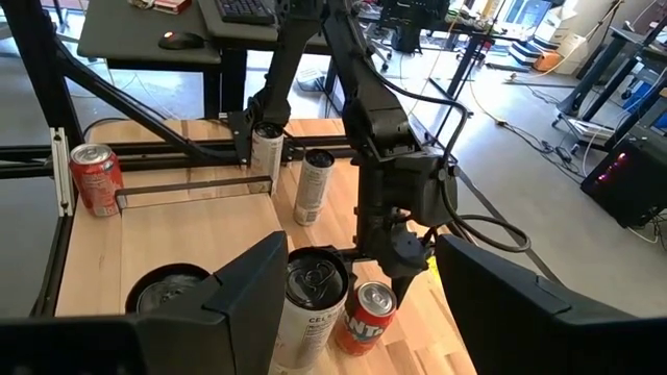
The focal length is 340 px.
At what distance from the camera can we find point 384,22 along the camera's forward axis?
239.7 cm

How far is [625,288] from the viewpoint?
2060mm

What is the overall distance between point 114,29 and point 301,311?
3.750 feet

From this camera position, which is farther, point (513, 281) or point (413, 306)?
point (413, 306)

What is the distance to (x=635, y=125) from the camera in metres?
2.74

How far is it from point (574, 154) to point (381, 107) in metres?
3.65

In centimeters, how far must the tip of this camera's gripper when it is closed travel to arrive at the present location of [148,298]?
17.7

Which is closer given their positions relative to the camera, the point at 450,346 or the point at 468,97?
the point at 450,346

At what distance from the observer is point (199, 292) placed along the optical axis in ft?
0.22

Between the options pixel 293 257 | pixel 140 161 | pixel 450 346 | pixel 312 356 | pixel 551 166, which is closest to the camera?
pixel 293 257

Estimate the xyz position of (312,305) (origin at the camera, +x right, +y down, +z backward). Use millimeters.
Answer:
(-19, 84, -239)

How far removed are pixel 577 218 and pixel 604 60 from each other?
212.0 centimetres

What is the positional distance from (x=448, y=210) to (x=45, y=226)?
1820mm

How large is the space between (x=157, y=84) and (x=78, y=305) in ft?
7.81

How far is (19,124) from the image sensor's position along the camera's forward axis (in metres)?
1.84

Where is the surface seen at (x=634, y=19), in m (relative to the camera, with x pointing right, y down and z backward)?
(4.263, -2.438, -4.853)

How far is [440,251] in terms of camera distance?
0.10m

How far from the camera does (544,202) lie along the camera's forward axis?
2567mm

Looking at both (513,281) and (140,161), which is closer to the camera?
(513,281)

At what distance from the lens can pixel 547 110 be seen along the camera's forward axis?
13.180 ft

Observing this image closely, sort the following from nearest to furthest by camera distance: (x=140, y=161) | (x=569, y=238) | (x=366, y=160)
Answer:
(x=366, y=160), (x=140, y=161), (x=569, y=238)

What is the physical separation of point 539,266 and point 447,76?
2530mm

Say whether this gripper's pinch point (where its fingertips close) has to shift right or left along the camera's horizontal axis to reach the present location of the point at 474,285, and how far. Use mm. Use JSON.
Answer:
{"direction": "right", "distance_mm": 23}

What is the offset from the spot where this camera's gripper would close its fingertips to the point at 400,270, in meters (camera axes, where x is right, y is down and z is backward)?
(0.061, 0.079, -0.287)

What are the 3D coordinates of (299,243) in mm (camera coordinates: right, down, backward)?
(-77, 108, -654)

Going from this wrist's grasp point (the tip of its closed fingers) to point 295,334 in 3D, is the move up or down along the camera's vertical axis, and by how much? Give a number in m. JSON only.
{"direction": "down", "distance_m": 0.095}

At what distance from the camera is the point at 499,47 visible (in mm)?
5318
